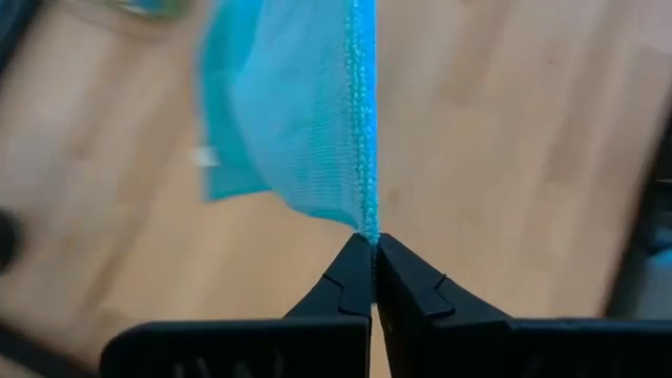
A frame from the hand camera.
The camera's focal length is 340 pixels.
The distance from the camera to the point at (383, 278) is 87 millimeters.
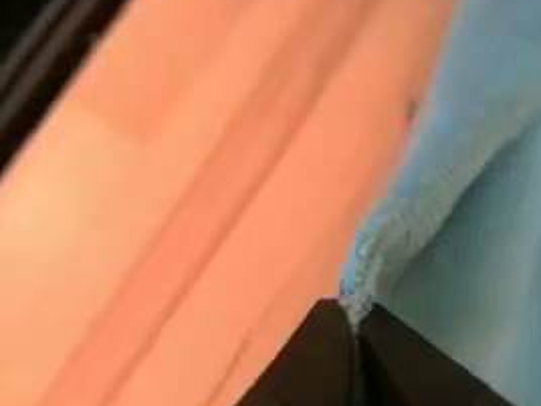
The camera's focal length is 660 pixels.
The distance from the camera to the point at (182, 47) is 245 millimeters.
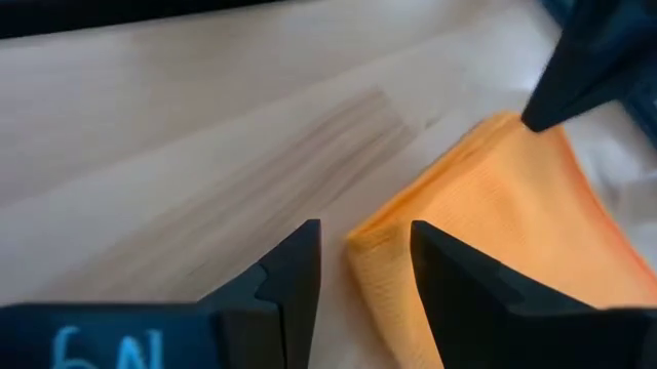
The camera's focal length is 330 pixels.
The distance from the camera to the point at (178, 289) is 89 millimeters.
